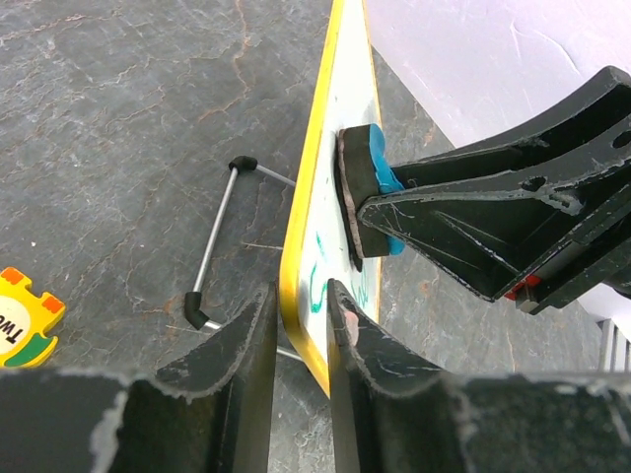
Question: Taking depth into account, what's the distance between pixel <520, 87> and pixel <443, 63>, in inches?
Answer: 4.3 in

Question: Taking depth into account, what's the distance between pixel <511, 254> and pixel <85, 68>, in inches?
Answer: 12.7 in

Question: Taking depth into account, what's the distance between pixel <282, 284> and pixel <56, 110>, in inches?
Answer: 9.9 in

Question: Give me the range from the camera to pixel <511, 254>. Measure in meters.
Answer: 0.203 m

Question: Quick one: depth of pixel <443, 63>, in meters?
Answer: 0.606 m

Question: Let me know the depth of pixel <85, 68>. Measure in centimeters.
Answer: 32.0 cm

